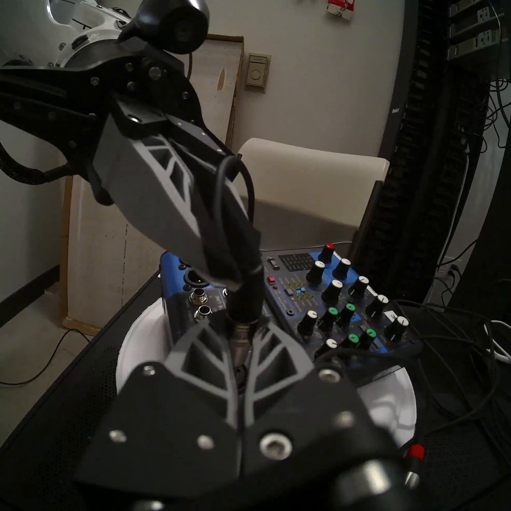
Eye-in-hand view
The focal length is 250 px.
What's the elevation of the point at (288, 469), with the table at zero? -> About 11.5 cm
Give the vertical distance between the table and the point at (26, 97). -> About 18.2 cm
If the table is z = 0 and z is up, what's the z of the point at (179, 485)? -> About 11.2 cm
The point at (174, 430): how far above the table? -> About 11.0 cm
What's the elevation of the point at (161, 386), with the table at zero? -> About 10.6 cm
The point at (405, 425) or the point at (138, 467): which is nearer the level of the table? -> The point at (405, 425)
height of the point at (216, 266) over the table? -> About 13.1 cm
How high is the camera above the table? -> About 17.2 cm
